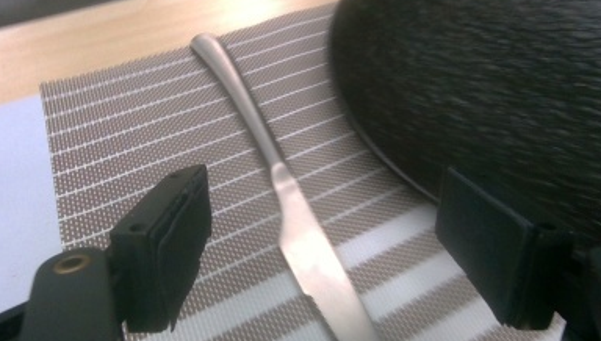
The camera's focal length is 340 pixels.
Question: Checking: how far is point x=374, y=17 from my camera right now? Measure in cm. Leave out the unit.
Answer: 19.9

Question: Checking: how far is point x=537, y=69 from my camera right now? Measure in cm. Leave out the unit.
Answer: 19.3

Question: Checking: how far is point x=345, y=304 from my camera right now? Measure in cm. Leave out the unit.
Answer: 13.7

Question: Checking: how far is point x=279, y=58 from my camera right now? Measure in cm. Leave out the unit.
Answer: 20.5

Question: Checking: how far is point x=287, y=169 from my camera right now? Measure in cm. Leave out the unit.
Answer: 16.7

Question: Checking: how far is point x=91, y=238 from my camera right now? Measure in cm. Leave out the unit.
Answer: 14.5

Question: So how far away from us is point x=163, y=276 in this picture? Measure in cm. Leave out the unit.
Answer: 6.8

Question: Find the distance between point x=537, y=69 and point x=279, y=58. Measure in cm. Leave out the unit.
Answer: 14.8

